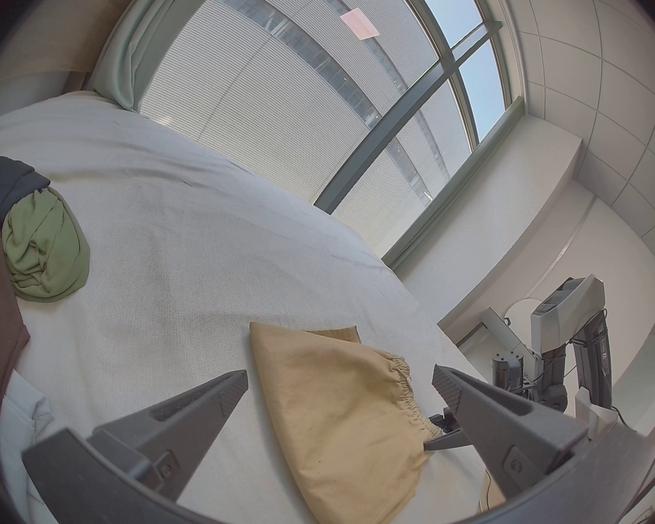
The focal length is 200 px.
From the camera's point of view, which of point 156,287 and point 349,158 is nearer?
point 156,287

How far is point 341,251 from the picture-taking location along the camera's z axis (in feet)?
2.71

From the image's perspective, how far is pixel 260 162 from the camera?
1139 mm

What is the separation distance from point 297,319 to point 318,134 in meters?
1.27

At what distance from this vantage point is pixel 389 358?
29.2 centimetres

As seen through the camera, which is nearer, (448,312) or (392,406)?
(392,406)

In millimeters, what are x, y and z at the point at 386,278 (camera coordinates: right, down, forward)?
(315, 84, 1028)

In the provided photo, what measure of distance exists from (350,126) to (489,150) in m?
1.57

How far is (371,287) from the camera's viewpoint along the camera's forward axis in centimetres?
71.2

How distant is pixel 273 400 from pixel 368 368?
140mm

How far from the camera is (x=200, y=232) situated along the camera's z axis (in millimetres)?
314

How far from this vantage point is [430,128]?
1.43m

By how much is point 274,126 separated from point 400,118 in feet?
2.77

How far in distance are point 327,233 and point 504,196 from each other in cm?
189.5

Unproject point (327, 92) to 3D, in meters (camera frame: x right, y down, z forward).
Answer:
(-0.010, -1.040, 1.008)

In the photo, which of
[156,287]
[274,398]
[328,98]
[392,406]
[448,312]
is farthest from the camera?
[448,312]

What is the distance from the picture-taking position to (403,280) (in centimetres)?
200.8

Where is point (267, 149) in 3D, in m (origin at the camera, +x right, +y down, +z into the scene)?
(-0.370, -0.682, 1.103)

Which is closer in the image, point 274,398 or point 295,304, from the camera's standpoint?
point 274,398

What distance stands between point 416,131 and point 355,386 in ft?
6.00

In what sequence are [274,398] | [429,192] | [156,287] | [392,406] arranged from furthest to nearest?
[429,192] > [392,406] > [156,287] > [274,398]

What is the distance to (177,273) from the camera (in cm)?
22.0

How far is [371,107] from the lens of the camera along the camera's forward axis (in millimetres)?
1179
